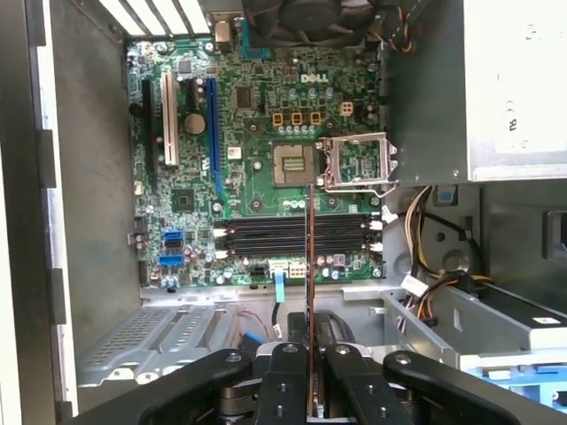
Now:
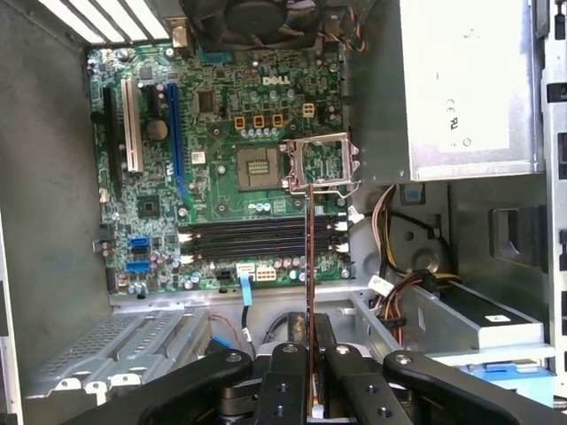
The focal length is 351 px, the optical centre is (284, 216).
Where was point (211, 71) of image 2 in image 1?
[249, 67]
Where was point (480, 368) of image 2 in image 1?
[531, 369]
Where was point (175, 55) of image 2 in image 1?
[215, 50]
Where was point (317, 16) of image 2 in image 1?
[370, 14]
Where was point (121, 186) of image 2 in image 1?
[157, 179]
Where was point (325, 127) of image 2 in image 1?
[362, 126]
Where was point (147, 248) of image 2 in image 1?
[181, 242]
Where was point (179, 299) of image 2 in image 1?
[208, 294]
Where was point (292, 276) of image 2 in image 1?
[325, 274]
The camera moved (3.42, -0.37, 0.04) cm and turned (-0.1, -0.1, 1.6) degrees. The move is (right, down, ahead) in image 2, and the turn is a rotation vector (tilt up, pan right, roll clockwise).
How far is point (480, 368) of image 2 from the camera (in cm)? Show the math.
In image 1: (531, 369)
Lens distortion: small
With the camera's turn undone = (531, 369) rotated by (0.1, 0.1, -1.6) degrees = (536, 361)
Parallax in x = 536 − 480 = 56 px
Pixels from centre = 536 − 284 = 252 px
Depth = (focal length × move right − pixels from centre × move ahead) / parallax = (351 × 3.42 − 252 × 0.04) / 56 = (1200.42 − 10.08) / 56 = 1190.34 / 56 = 21.3 cm
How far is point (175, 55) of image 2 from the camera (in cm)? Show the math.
In image 1: (215, 50)
Lens distortion: small
With the camera's turn undone = (215, 50) rotated by (0.1, 0.1, -1.6) degrees = (211, 51)
Parallax in x = 211 − 175 = 36 px
Pixels from centre = 211 − 284 = -73 px
Depth = (focal length × move right − pixels from centre × move ahead) / parallax = (351 × 3.42 − (-73) × 0.04) / 36 = (1200.42 − (-2.92)) / 36 = 1203.34 / 36 = 33.4 cm
